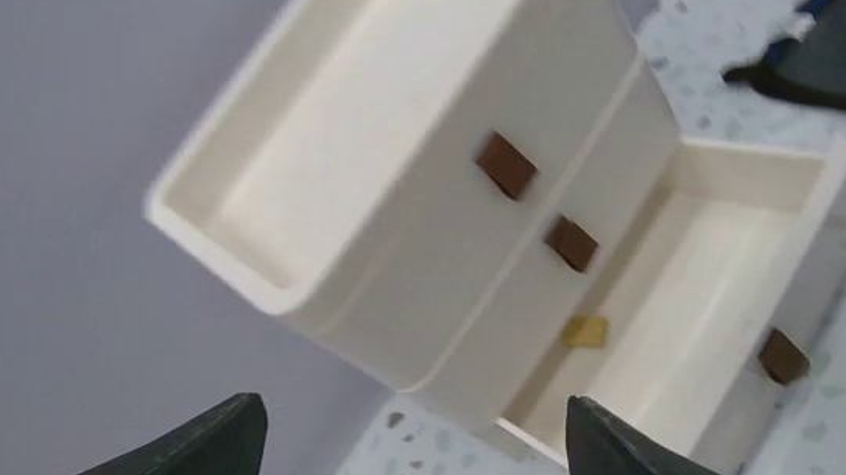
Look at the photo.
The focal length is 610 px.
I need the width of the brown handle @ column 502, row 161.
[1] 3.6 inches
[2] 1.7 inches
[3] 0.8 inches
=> [3]
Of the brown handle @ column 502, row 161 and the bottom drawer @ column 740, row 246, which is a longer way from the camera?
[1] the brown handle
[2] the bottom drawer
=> [2]
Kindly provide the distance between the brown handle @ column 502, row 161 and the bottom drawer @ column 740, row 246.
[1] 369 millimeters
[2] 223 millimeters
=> [2]
